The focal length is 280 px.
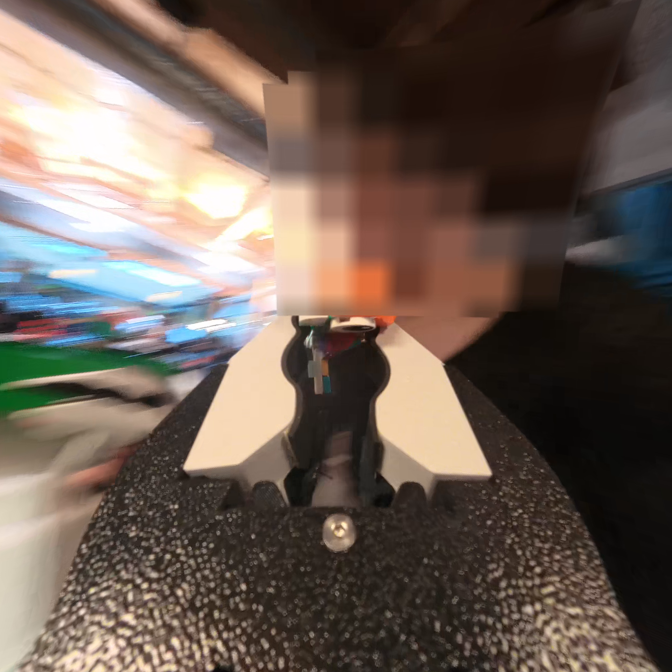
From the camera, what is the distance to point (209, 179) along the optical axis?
4.45m

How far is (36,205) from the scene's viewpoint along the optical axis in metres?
4.57

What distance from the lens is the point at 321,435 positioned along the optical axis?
0.37m

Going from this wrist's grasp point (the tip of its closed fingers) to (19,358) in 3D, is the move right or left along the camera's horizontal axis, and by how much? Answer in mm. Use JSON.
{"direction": "left", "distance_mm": 496}

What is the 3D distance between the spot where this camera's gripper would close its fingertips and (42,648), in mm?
134

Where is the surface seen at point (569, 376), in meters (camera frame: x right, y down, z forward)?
(0.210, 0.036, 0.252)

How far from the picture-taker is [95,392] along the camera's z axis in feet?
0.68

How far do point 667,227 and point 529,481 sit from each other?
10.099ft

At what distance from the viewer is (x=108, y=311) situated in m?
4.75

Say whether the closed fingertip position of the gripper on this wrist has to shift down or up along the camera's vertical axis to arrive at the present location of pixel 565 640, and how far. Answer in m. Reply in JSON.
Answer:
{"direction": "down", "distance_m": 0.057}

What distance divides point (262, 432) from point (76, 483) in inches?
13.44

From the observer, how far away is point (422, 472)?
64 millimetres

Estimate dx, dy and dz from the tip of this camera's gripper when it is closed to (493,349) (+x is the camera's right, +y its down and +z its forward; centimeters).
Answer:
(16.4, 2.9, 14.3)

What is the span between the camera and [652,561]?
17.5 cm

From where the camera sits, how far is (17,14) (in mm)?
1674

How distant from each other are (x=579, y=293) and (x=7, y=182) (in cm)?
684.3

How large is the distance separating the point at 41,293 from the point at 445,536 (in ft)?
21.83

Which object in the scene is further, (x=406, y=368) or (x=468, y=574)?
(x=406, y=368)

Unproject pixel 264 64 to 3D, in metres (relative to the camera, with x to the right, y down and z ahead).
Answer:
(-0.508, -1.924, 2.001)

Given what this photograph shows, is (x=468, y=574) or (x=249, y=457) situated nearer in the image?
(x=468, y=574)

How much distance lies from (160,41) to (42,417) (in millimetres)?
2739

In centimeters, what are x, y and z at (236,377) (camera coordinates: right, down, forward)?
(-3.1, 1.3, 8.8)

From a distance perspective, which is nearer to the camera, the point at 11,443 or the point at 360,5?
the point at 11,443

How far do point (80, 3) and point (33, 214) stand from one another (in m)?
4.63

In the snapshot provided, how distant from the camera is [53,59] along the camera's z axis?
280.7 centimetres

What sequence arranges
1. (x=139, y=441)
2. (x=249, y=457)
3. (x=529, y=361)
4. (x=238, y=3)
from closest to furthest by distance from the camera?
1. (x=249, y=457)
2. (x=139, y=441)
3. (x=529, y=361)
4. (x=238, y=3)

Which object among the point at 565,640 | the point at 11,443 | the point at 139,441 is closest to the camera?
the point at 565,640
